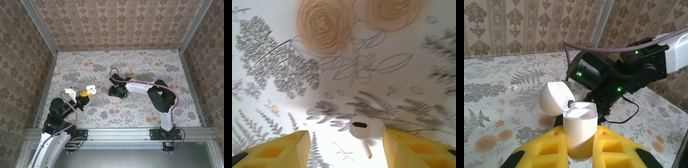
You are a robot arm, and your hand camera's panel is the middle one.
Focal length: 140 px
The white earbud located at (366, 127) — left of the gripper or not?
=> no
